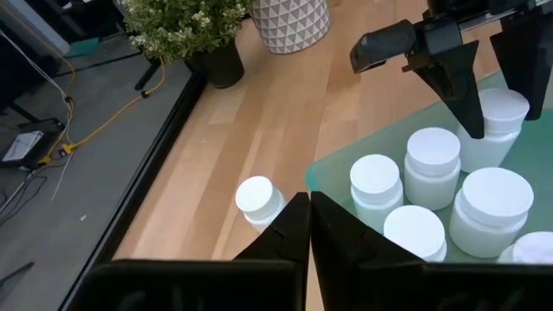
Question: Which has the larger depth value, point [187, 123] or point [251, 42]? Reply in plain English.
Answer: Point [251, 42] is the more distant one.

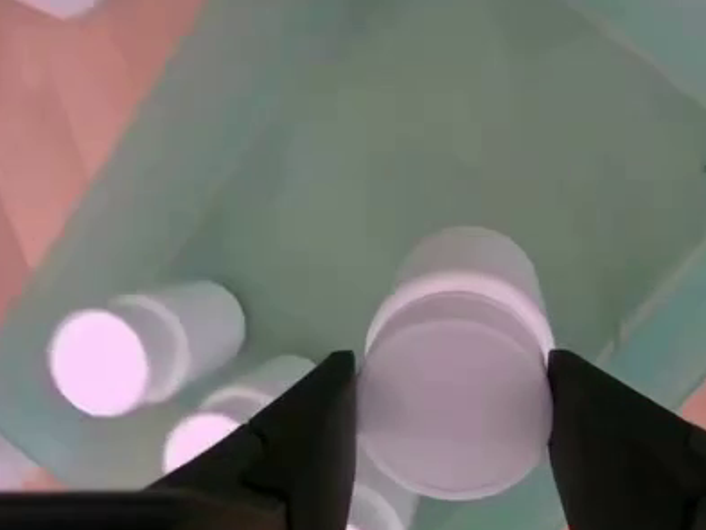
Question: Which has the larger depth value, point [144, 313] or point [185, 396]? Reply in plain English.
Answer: Point [185, 396] is the more distant one.

